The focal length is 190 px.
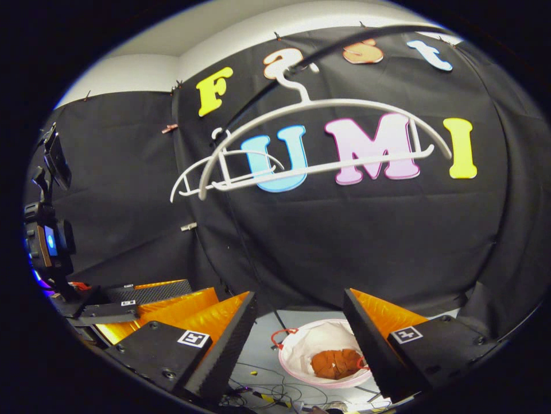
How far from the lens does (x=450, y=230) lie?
38.1 cm

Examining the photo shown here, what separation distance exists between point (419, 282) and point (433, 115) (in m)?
0.649

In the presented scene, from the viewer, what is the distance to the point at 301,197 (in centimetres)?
56.6

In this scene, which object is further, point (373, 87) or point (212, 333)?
point (373, 87)

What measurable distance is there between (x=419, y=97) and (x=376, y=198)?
0.419 meters

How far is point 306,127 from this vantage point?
0.500 meters

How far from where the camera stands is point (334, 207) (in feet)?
1.736

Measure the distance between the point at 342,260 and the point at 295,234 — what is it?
0.190 m

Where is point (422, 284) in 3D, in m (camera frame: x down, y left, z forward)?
(0.318, -0.518, 0.436)

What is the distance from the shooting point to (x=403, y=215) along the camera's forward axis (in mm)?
441

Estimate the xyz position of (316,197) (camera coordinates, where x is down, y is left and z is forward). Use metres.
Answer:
(-0.033, -0.125, 0.547)

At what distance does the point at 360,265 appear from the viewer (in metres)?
0.531

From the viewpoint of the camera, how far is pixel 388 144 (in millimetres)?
425

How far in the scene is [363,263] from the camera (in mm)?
525

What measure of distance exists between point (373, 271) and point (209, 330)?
23.28 inches

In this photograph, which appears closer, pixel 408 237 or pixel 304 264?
pixel 408 237

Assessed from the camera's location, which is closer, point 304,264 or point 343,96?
point 343,96

